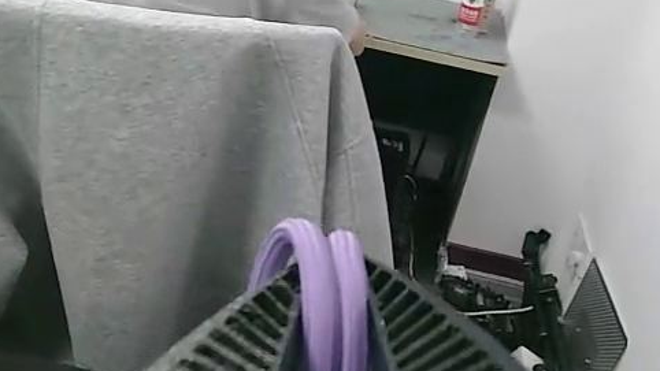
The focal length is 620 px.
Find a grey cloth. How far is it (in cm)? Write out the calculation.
Position in the image: (189, 132)
Edge pixels: (39, 178), (350, 52)
Apparent span = √((350 - 39)² + (178 - 52)²) = 336 px
Actual span ≈ 31.3 cm
Distance from the camera = focal length · actual span / apparent span = 620 · 31.3 / 336 = 57.8 cm
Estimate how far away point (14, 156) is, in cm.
56.6
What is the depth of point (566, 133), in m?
1.632
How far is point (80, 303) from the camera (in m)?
0.622
